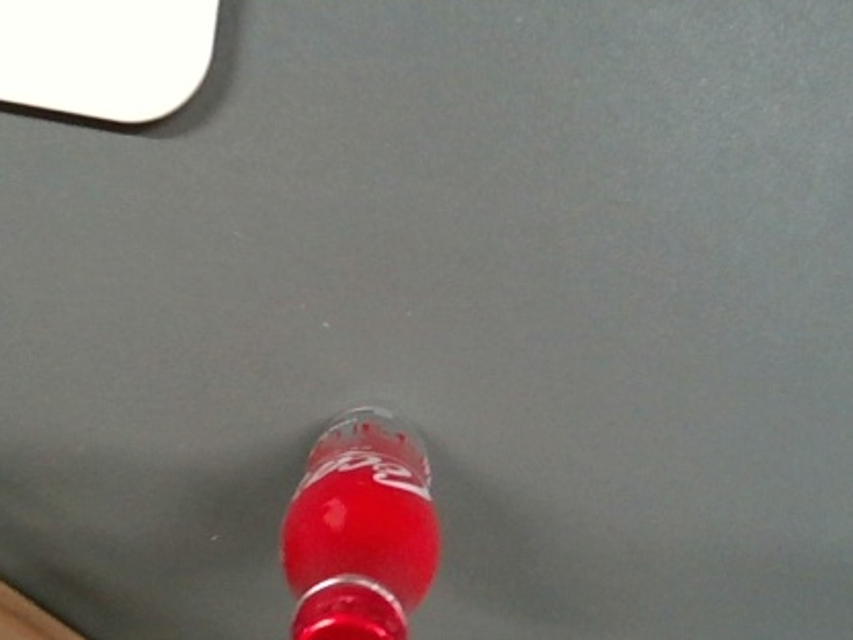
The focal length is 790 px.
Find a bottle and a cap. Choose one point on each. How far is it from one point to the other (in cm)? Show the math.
Bottle: at (361, 534), depth ≈ 22.9 cm
Cap: at (347, 630), depth ≈ 18.3 cm
Gap across the image ≈ 1.7 cm
Depth gap = 22.9 - 18.3 = 4.6 cm
Straight-line distance = sqrt(gap across the image^2 + depth gap^2) = sqrt(1.7^2 + 4.6^2) = 4.9 cm
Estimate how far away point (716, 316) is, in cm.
34.1
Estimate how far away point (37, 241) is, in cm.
34.4
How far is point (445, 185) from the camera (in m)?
0.33
